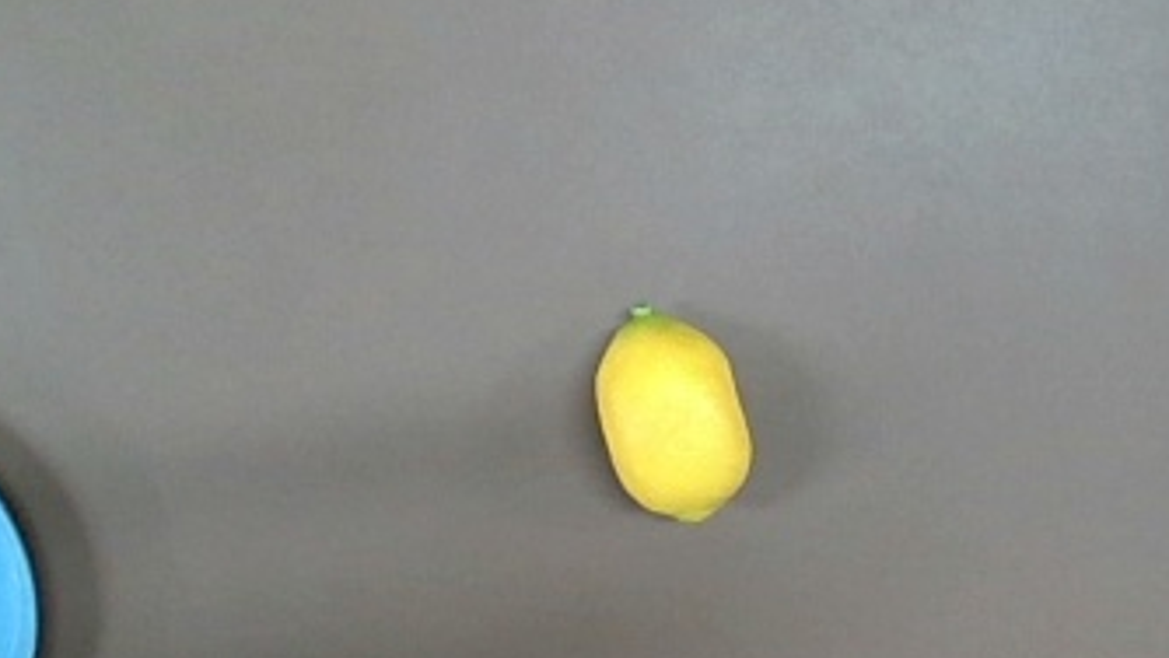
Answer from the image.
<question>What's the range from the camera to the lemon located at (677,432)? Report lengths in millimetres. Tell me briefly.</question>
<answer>In this image, the depth of the lemon located at (677,432) is roughly 550mm.</answer>
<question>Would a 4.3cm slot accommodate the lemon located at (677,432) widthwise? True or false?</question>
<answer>False.</answer>
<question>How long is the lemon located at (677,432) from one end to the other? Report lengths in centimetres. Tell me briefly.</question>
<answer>At full length, the lemon located at (677,432) measures close to 9.1cm.</answer>
